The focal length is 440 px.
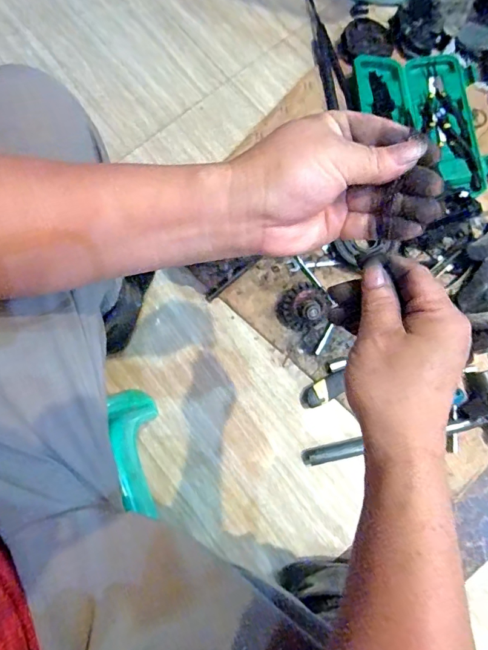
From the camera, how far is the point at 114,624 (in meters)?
0.364

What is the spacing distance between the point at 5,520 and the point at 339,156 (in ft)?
1.163

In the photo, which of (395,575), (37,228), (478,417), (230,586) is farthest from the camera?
(478,417)

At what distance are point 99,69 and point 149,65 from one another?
0.106 m

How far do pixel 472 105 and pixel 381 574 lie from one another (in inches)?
35.38

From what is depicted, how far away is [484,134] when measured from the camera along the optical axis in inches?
32.93

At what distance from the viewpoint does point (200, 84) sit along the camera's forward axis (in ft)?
2.960

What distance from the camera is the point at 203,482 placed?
75.2cm

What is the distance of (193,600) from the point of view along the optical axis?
0.369 meters

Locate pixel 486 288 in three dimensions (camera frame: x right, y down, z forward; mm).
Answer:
(406, -61, 735)

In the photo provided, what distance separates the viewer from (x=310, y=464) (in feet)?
2.390

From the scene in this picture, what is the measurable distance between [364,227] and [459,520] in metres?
0.619

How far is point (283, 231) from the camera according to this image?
0.883 feet

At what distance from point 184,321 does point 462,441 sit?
0.516 meters

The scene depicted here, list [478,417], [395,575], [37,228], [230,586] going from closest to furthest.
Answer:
[395,575] < [37,228] < [230,586] < [478,417]

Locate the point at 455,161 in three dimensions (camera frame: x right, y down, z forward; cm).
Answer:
(38.6, -29.9, 80.3)

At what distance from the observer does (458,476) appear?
0.716m

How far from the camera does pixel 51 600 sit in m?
0.333

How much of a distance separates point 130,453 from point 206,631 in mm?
299

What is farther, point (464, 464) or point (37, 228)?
point (464, 464)

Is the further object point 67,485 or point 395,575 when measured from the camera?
point 67,485

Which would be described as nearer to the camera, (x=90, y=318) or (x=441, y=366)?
(x=441, y=366)

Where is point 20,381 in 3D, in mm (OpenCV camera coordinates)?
(-193, 49, 378)
